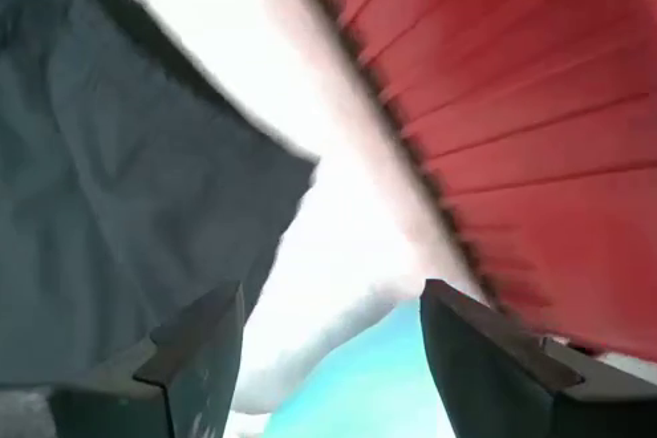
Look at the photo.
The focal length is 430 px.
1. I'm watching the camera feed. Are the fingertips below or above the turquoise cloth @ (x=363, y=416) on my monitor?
above
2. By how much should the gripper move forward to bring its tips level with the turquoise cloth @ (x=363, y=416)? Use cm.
about 9.9 centimeters
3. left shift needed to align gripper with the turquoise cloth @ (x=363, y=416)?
no
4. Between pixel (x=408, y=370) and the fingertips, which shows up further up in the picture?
the fingertips
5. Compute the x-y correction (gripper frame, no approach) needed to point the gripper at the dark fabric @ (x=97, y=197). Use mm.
left: 134 millimeters and down: 22 millimeters
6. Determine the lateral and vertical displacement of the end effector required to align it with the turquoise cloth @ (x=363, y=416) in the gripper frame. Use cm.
right: 3.1 centimeters and down: 13.4 centimeters
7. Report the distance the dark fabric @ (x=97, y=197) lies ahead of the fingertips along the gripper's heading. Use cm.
about 16.5 centimeters
